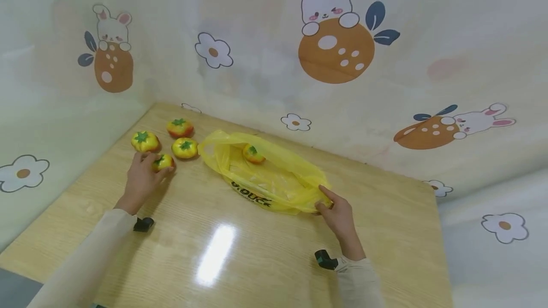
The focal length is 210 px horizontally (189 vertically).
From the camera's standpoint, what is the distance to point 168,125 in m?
0.624

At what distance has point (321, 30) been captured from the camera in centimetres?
35.7

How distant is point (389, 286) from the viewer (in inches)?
19.66

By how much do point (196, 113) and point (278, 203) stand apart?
1.433ft

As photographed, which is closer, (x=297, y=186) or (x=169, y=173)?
(x=169, y=173)

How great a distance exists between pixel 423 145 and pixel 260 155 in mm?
442

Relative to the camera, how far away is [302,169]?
61.4 centimetres

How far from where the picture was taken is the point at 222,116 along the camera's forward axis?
708mm

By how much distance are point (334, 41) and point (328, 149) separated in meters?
0.402

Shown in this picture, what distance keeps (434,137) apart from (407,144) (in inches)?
2.55

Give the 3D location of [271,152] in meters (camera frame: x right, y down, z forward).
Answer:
(0.018, -0.004, 0.583)

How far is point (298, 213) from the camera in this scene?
0.562 meters

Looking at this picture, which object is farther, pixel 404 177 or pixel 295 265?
pixel 404 177

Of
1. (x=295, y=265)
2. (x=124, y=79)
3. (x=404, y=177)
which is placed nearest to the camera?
(x=295, y=265)

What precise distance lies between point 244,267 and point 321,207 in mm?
240

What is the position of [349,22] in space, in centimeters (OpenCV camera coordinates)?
(13.3, -23.1, 33.2)

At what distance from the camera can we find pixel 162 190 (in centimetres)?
56.7

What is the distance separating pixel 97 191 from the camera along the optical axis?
0.542 meters

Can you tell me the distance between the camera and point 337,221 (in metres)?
0.445

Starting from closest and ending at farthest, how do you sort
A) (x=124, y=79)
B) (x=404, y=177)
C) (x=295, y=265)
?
1. (x=295, y=265)
2. (x=124, y=79)
3. (x=404, y=177)

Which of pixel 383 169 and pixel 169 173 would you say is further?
pixel 383 169

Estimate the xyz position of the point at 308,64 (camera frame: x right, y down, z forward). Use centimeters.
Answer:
(8.6, -19.9, 41.9)

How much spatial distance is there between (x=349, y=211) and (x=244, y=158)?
1.099 ft
